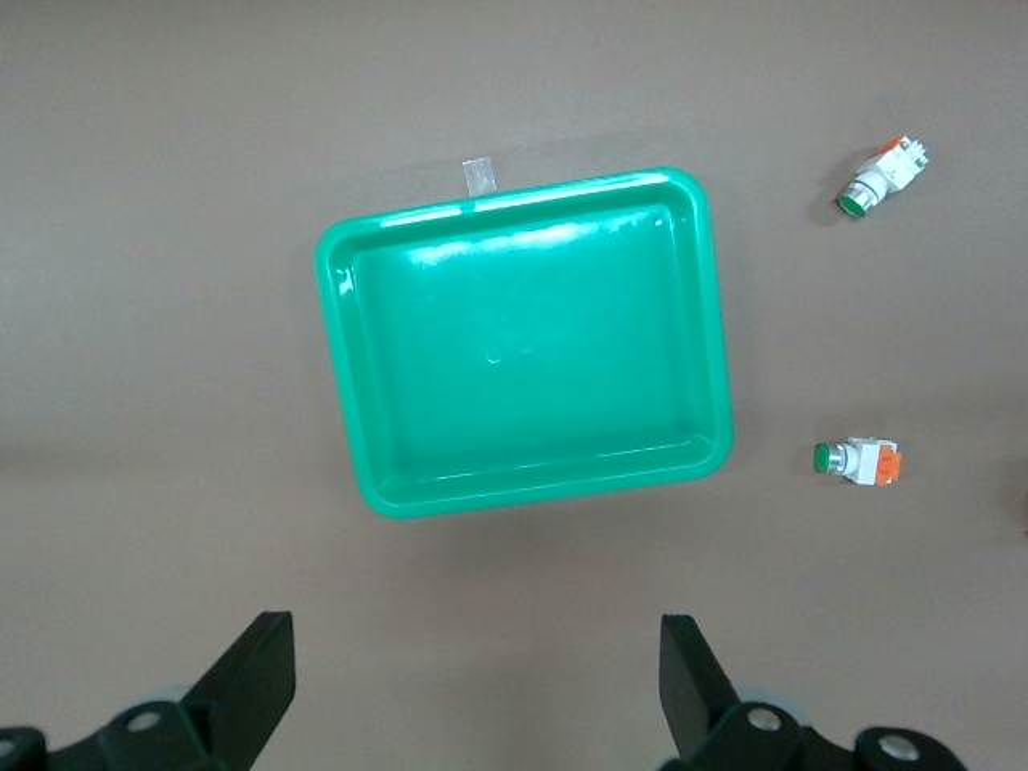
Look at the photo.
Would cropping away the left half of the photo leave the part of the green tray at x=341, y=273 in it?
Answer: No
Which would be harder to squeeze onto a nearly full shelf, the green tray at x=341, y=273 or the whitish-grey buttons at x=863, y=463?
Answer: The green tray
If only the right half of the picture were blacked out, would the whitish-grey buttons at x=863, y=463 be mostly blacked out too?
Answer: Yes
